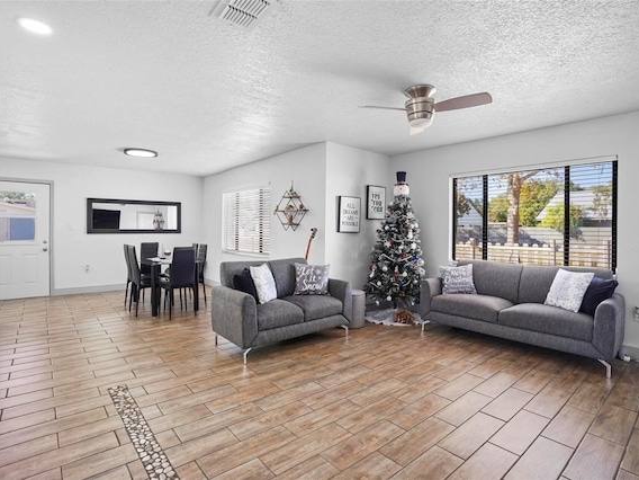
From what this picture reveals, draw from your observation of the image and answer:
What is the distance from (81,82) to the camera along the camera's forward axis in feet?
10.5

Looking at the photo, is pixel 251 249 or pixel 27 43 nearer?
pixel 27 43

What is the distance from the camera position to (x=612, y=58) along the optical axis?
2.65 metres

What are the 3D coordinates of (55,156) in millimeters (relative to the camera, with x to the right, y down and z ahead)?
(-4575, -1455, 6289)

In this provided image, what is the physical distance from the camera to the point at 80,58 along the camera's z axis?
9.05 ft

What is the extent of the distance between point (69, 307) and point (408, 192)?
5.79 meters

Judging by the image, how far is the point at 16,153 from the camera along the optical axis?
20.2ft

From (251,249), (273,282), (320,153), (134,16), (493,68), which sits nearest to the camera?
(134,16)

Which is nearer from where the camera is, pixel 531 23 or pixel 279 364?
pixel 531 23

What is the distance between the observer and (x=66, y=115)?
4.12 m

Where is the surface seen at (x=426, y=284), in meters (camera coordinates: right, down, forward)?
(1.41, 0.58, 4.71)

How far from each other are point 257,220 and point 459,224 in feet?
11.9

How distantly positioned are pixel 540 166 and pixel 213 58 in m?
3.97

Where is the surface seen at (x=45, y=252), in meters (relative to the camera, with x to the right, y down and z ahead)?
(-5.20, 0.25, 6.89)

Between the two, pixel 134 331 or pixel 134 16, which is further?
pixel 134 331

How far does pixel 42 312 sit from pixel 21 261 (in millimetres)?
1799

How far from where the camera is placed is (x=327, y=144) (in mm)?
5202

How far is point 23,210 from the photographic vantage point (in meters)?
6.67

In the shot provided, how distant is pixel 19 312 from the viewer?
548cm

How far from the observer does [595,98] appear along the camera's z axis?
3.43m

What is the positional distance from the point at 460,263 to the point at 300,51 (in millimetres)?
3600

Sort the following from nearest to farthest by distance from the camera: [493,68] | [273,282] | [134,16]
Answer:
[134,16], [493,68], [273,282]

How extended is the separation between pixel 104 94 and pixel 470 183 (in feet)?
15.4
